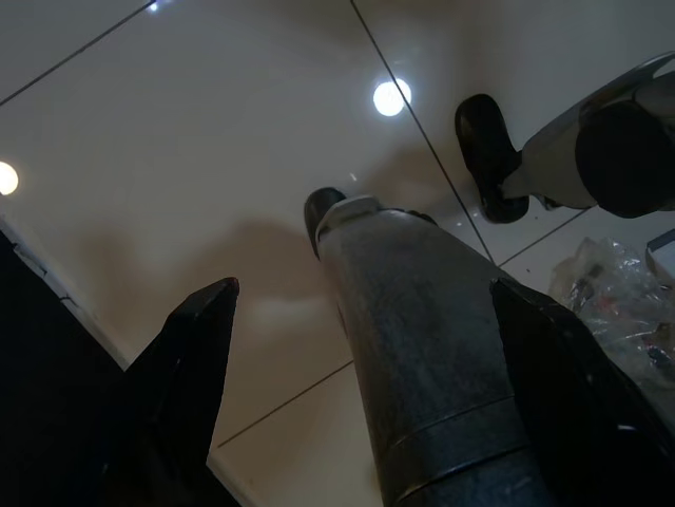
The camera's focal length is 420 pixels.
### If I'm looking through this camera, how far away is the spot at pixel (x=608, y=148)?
Approximately 31.7 centimeters

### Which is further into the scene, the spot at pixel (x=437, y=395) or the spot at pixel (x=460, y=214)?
The spot at pixel (x=460, y=214)

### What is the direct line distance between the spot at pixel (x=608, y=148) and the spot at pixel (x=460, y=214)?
Approximately 29.9 centimeters

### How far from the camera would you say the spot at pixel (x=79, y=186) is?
Approximately 54.6 centimeters

